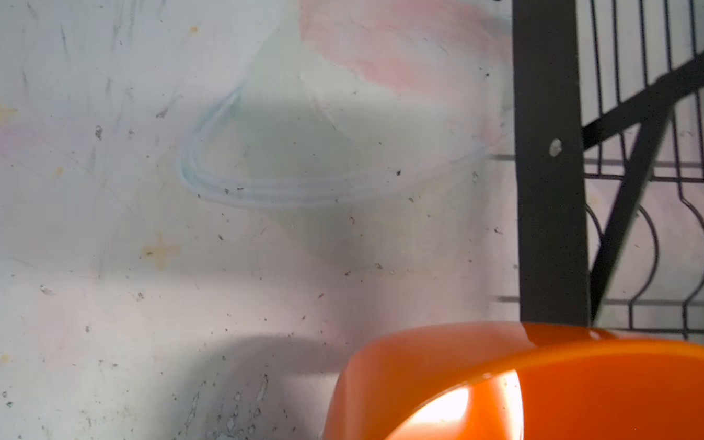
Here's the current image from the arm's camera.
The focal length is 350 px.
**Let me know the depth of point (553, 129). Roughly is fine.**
205 mm.

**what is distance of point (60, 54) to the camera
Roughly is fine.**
234 mm.

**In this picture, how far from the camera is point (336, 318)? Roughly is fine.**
222 mm.

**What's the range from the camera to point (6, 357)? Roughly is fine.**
188 mm.

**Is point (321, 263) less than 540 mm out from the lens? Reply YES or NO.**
YES.

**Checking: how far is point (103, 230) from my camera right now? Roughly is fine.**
213 mm.

